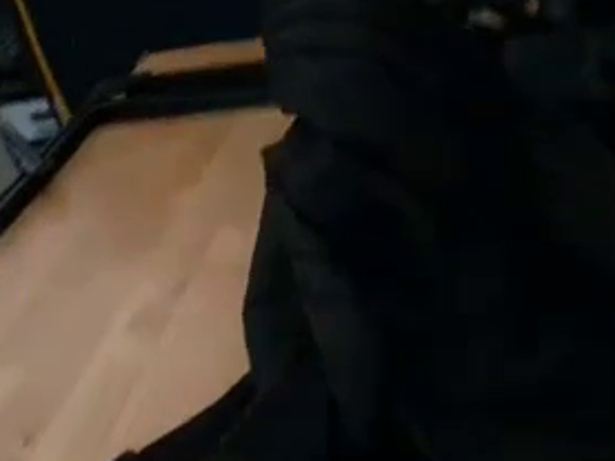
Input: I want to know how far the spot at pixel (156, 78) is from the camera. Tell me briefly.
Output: Looks like 818 mm.
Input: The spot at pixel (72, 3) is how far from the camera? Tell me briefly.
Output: Depth: 1495 mm.
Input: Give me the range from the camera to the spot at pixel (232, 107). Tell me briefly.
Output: Depth: 735 mm.
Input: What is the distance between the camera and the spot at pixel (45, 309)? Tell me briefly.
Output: 523 mm.
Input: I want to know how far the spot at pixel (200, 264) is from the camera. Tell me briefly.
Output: Maybe 527 mm.
